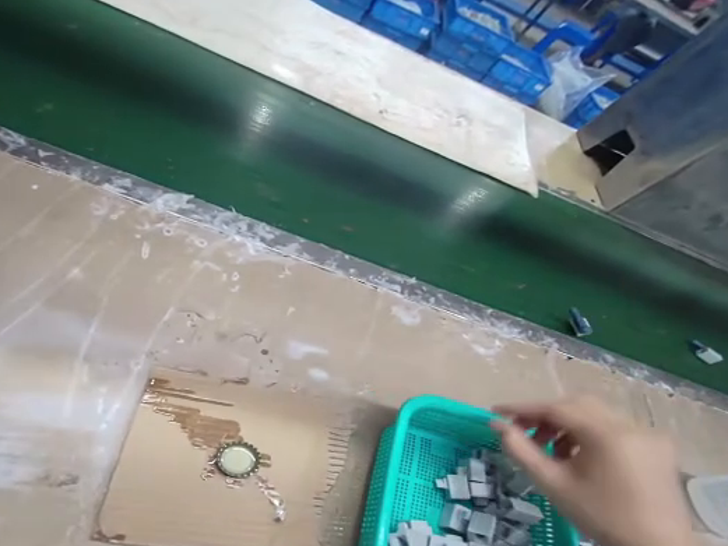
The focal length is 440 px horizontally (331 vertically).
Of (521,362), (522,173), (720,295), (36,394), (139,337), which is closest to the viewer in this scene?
(36,394)

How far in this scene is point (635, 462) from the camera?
257 mm

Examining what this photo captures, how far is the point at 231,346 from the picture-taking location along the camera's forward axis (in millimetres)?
341

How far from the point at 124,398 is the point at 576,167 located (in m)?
1.042

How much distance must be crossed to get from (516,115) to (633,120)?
201mm

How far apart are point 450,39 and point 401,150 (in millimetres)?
2725

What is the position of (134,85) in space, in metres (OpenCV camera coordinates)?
(-0.261, -0.273, 0.524)

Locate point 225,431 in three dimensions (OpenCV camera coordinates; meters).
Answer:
(-0.096, 0.147, 0.279)

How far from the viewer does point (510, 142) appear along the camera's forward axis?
94.9cm

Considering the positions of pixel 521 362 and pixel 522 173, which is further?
pixel 522 173

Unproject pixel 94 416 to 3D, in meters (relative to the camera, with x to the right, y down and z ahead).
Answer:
(-0.179, 0.124, 0.248)

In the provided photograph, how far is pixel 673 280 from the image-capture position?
90.9cm

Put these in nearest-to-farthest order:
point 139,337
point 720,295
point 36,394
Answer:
point 36,394 < point 139,337 < point 720,295

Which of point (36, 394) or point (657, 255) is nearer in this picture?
point (36, 394)

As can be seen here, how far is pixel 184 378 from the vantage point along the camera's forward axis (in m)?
0.297

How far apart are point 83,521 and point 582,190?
101.1 cm

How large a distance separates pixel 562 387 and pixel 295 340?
0.311 metres

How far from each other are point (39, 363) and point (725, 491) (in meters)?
0.640

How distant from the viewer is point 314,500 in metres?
0.273

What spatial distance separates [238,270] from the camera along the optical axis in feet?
1.332

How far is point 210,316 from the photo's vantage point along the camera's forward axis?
13.81 inches

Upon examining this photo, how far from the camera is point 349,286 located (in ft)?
1.512
